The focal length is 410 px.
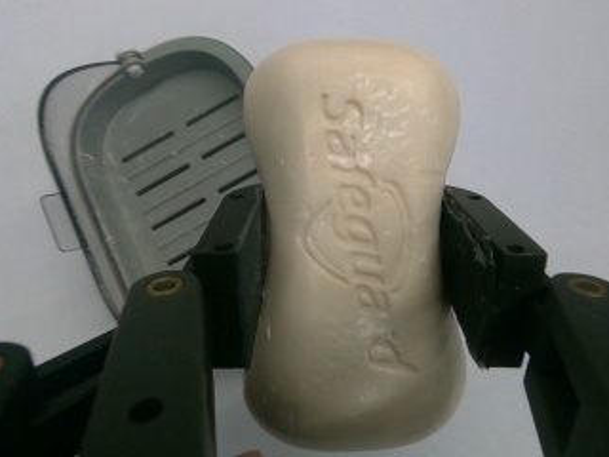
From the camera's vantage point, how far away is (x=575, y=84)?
0.24 m

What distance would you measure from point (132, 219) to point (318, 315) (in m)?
0.12

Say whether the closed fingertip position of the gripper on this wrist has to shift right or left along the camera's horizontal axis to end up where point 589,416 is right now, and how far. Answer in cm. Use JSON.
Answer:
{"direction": "right", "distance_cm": 2.7}

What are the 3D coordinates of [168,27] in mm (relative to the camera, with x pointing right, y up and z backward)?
(-71, 106, -220)

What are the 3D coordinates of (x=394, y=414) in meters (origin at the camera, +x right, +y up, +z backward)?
(0.016, -0.033, -0.074)

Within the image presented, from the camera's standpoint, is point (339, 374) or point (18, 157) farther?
point (18, 157)

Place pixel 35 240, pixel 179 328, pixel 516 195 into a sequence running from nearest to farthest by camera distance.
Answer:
1. pixel 179 328
2. pixel 35 240
3. pixel 516 195

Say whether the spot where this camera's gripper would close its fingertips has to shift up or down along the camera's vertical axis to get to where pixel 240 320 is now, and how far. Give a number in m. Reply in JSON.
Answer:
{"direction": "down", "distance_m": 0.021}

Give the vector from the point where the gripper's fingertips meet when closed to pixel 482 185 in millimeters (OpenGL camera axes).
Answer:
(85, 18, -109)

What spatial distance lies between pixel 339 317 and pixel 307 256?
0.01 m

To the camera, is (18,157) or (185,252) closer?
(185,252)

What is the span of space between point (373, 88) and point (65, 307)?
169 millimetres

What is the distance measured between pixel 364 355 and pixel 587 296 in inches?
1.52

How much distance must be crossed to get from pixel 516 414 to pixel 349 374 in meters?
0.16

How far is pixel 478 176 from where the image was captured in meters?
0.22

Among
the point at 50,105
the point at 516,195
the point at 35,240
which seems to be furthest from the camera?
the point at 516,195

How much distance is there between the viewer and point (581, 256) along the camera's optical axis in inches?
8.33

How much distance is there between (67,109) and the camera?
6.48 inches

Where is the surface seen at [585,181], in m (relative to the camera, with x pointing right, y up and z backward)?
(0.158, 0.026, -0.223)

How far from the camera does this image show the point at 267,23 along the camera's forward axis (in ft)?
0.75

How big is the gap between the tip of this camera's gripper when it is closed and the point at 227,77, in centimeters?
9.8

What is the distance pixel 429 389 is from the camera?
0.07 metres

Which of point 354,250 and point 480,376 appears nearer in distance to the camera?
point 354,250

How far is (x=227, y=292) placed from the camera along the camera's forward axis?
72 millimetres

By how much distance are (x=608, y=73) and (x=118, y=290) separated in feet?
0.97

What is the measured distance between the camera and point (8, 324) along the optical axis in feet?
0.59

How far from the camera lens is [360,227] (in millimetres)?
76
